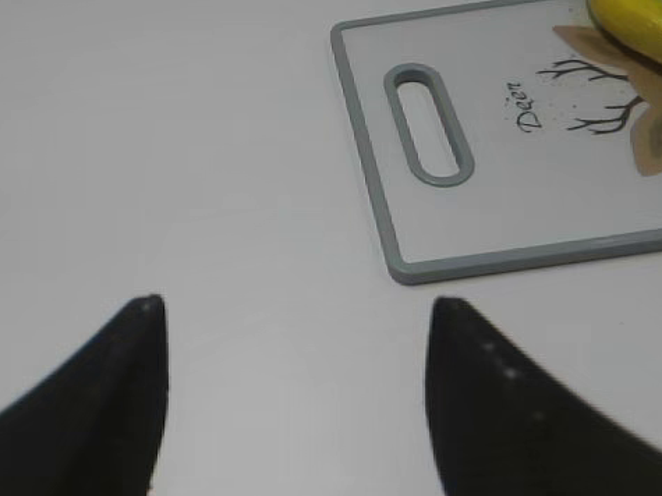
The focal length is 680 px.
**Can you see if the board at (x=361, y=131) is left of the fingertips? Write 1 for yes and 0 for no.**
0

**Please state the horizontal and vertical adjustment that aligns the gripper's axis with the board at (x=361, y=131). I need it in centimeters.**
4.7 to the right and 6.2 down

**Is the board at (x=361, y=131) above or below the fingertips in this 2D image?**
above

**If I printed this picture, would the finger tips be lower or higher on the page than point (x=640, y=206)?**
lower

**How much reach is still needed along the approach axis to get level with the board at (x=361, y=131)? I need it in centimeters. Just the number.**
32.3

